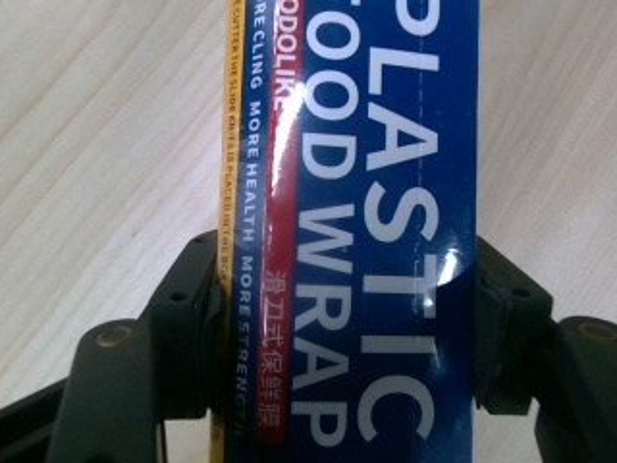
Depth of the box at 365,145 from the viewer?
Answer: Approx. 0.082 m
Judge whether the spot at pixel 579,220 lies more than 0.32 m away from the camera.
Answer: No
What's the depth of the spot at pixel 68,272 in this frame?
Answer: Approx. 0.149 m
Compute the depth of the spot at pixel 47,151 in camera coordinates.
Answer: Approx. 0.149 m
Could you estimate how far the spot at pixel 513,70 is from the camera?
Answer: Approx. 0.166 m
What's the camera's distance to the spot at pixel 263,290?
Answer: Approx. 0.078 m
